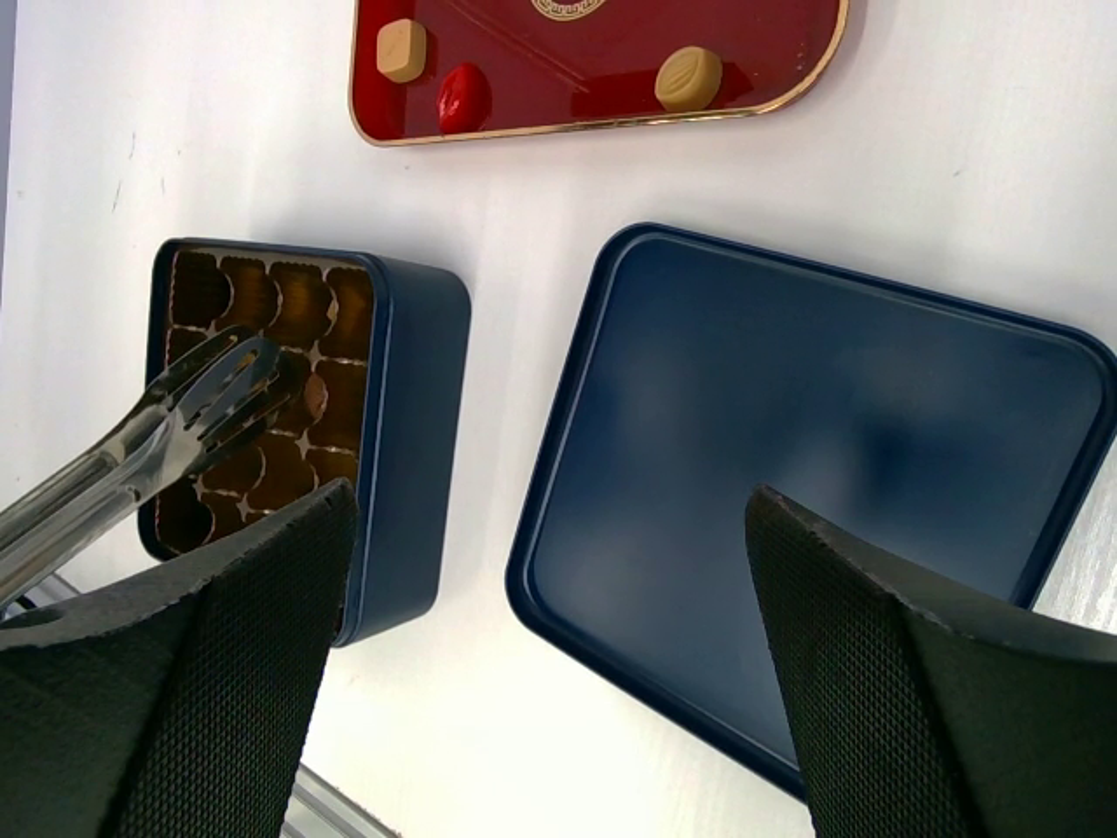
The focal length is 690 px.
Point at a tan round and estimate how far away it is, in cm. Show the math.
Location: (688, 79)
Edge pixels: (688, 46), (688, 110)
Span in pixels = 110 − 46 = 64 px
True span ≈ 2.3 cm
Distance = focal length × true span ÷ span in pixels = 690 × 2.3 ÷ 64 = 24.8 cm
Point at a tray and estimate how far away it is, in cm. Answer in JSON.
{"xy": [936, 423], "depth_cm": 23.0}
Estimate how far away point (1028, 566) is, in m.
0.217
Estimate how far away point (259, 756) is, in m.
0.101
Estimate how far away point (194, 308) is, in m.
0.388
